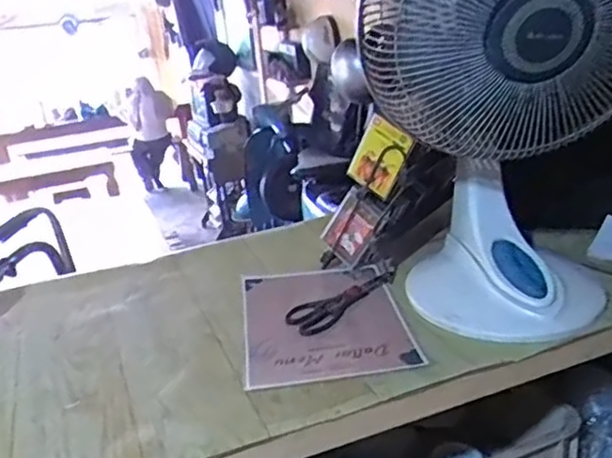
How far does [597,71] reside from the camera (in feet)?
2.259

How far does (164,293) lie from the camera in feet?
3.275

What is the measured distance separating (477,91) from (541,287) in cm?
27.1

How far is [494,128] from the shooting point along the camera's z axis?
2.524 feet

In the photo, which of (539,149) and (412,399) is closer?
(412,399)

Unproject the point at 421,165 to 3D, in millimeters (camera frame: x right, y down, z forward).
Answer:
(175, -96, 974)

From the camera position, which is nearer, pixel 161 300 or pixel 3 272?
pixel 161 300

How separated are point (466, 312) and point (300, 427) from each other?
0.887 ft

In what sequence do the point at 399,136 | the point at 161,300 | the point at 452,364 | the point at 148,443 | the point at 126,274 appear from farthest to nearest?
the point at 126,274 → the point at 161,300 → the point at 399,136 → the point at 452,364 → the point at 148,443

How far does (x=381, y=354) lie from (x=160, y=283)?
415 millimetres

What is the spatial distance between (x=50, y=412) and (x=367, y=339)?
1.269 feet

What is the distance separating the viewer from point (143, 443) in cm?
66.0

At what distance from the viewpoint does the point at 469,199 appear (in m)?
0.895

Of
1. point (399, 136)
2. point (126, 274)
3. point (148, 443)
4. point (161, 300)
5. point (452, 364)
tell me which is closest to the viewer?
point (148, 443)

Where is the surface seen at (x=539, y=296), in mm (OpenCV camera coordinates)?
(295, 85, 814)

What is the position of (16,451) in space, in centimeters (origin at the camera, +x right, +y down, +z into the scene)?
(-30.2, 23.3, 67.2)

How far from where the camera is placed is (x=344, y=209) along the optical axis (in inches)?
38.36

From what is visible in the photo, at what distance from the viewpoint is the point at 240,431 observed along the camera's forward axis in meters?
0.670

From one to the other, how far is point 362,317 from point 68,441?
0.398m

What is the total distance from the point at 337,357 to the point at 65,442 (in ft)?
1.054

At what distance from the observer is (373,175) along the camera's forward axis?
92.0cm

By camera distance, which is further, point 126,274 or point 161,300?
point 126,274

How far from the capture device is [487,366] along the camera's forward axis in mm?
737
